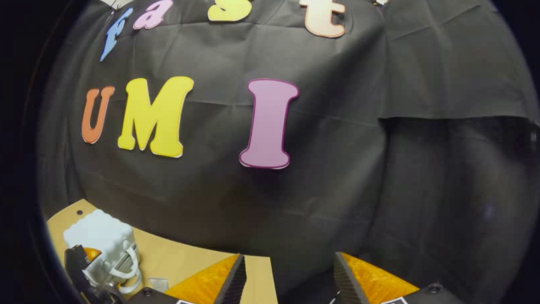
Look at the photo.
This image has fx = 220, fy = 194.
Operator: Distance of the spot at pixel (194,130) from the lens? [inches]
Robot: approx. 28.4 inches
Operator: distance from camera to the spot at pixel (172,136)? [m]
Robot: approx. 0.722 meters
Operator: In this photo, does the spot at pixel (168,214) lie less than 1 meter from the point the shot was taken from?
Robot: yes
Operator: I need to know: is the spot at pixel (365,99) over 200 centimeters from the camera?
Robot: no
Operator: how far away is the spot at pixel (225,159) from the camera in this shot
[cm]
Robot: approx. 71.7 centimeters
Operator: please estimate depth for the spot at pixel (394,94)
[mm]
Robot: approx. 727 millimeters
